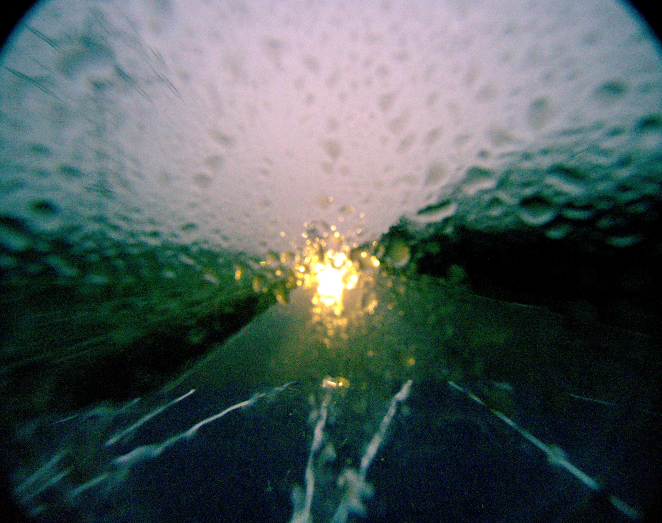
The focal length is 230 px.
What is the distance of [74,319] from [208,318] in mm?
12233

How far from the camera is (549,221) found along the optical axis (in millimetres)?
11918

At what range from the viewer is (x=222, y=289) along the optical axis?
974 inches

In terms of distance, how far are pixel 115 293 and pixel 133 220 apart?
799 cm

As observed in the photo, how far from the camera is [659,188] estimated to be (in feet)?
22.7

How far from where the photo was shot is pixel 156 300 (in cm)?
1891

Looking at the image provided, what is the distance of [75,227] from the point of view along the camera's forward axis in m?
22.6

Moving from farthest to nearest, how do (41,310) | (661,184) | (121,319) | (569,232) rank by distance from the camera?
1. (41,310)
2. (121,319)
3. (569,232)
4. (661,184)

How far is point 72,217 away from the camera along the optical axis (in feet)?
73.0

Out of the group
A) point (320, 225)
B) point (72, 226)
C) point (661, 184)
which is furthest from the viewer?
point (320, 225)

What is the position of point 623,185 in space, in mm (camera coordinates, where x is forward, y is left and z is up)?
(8959, -11201, 3017)

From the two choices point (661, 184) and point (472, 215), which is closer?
point (661, 184)

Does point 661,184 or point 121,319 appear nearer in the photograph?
point 661,184

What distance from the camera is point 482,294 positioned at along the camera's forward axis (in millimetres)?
9878

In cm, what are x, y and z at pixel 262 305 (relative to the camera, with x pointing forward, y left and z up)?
(923, 276, -163)

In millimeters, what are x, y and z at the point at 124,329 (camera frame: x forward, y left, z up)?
(10399, 9293, -2927)

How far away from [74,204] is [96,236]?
3917 mm

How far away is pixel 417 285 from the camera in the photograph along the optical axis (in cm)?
1419

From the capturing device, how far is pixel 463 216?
57.4ft

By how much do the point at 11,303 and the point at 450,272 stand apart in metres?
38.6

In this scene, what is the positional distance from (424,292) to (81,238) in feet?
99.4

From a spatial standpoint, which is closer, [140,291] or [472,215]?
[472,215]

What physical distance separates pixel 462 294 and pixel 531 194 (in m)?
9.69
